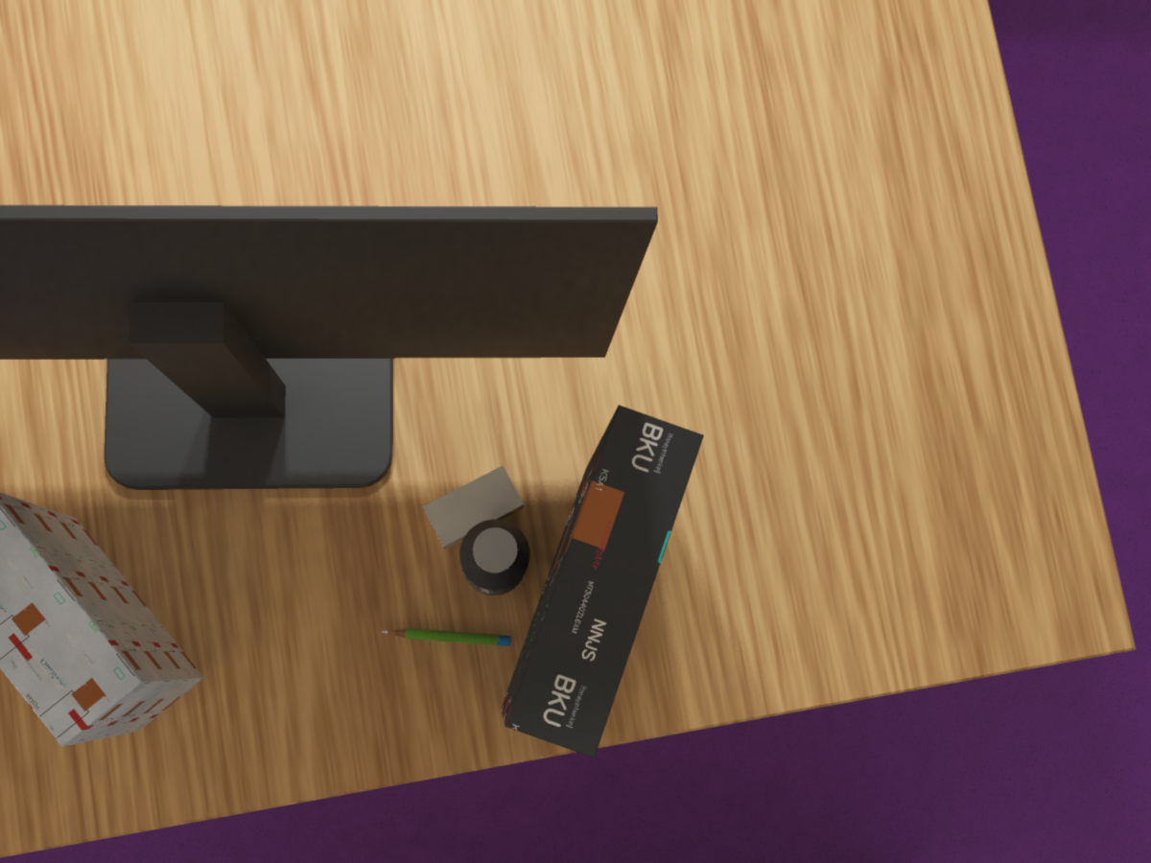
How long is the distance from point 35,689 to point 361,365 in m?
0.359

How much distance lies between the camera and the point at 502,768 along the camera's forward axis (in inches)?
77.71

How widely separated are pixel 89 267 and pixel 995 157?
0.752m

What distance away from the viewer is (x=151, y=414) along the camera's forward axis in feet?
3.691

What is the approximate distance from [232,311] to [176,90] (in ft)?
1.183

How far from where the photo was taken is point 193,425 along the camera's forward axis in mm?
1126

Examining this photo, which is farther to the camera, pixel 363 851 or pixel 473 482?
pixel 363 851

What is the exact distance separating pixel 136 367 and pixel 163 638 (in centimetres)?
21.2

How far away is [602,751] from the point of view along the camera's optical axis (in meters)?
1.985

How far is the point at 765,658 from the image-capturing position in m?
1.134

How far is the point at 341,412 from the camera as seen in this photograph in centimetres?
113.4

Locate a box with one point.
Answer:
[600,581]

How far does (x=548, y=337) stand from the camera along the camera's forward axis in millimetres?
984

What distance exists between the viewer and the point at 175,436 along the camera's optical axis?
1.123 m

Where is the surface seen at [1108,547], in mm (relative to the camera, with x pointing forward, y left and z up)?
(1164, -425, -92)

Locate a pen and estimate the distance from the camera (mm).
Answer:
(452,637), 1114 mm

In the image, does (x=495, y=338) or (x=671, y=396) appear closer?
(x=495, y=338)

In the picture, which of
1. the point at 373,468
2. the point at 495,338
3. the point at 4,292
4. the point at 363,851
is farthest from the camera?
the point at 363,851

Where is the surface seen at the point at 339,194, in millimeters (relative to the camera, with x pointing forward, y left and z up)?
(1171, 190, 190)
